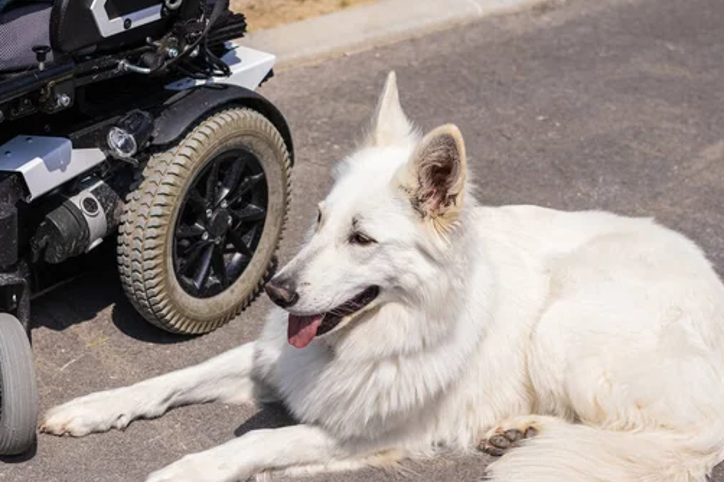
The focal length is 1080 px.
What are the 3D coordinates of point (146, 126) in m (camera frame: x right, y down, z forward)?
(-0.75, -0.40, 3.73)

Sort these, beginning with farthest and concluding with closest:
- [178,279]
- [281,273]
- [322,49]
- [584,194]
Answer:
[322,49] > [584,194] > [178,279] > [281,273]

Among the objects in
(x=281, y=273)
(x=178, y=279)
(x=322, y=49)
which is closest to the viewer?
(x=281, y=273)

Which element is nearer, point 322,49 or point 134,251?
point 134,251

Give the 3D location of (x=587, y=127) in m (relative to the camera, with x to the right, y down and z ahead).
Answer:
(1.33, -0.67, 6.35)

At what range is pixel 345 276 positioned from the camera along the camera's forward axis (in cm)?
330

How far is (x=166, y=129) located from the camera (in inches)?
150

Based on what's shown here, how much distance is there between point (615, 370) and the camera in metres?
3.67

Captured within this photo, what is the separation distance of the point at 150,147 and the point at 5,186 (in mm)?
581

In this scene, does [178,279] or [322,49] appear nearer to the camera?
[178,279]

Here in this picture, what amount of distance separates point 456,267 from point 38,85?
4.64 ft

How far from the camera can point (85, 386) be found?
3.89 meters

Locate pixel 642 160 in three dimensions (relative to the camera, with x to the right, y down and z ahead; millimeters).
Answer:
(1563, -446, 6016)

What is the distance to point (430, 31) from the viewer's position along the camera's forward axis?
7.37 metres

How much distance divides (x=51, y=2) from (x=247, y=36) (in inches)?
135

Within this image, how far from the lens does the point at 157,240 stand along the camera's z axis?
381cm

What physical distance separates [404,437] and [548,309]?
0.69m

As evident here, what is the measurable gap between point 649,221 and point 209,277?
1.75m

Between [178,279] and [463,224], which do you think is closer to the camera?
[463,224]

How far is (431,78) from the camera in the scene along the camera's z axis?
6.73 meters

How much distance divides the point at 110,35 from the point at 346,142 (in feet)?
7.91

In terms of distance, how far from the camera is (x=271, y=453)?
3.51 metres

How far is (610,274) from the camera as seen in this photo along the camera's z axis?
12.8ft
